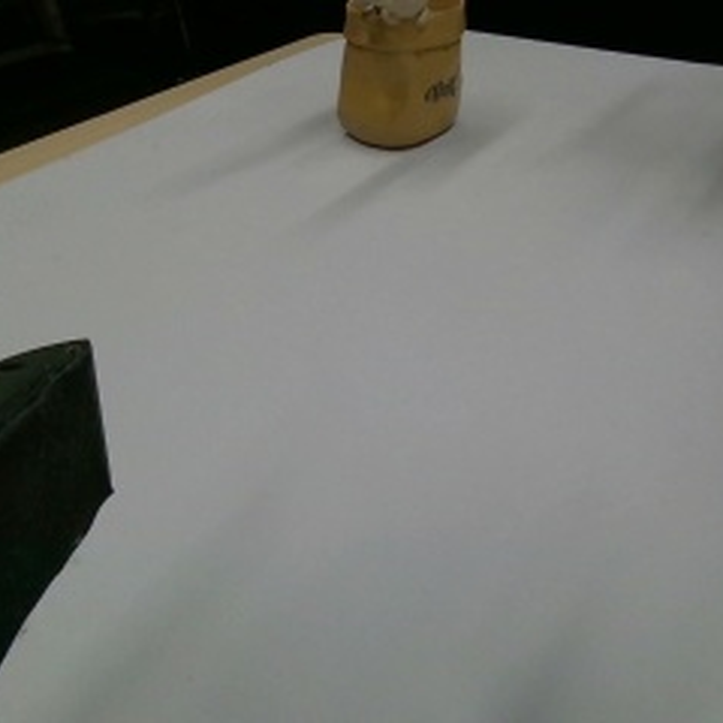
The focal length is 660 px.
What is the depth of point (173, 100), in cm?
55.8
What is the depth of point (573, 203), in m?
0.366
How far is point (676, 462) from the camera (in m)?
0.223
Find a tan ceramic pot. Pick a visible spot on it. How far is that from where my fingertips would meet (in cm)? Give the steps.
Where the fingertips would meet: pixel (435, 373), depth ≈ 11.2 cm
Tan ceramic pot: pixel (402, 82), depth ≈ 39.7 cm
Forward = object depth - fingertip depth = 39.7 - 11.2 = 28.5 cm
Right of the fingertips ≈ 0.5 cm
Down from the fingertips ≈ -17.2 cm
Distance = √(forward² + right² + down²) = √(28.5² + 0.5² + (-17.2)²) = 33.3 cm
